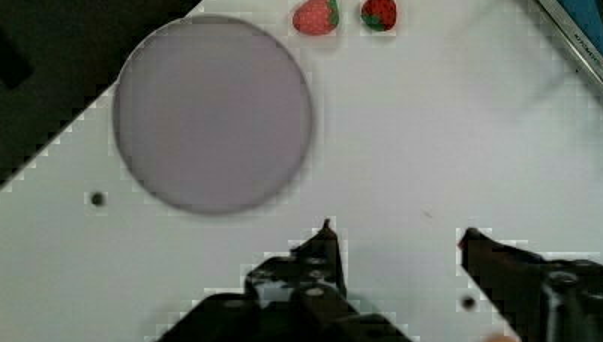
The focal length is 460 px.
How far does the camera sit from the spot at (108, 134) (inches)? 21.3 in
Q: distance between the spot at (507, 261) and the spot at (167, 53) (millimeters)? 461 mm
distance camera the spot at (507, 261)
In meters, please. 0.146 m
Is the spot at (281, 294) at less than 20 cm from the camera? Yes
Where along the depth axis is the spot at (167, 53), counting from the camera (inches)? 20.5 in
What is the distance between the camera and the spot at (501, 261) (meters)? 0.149 m
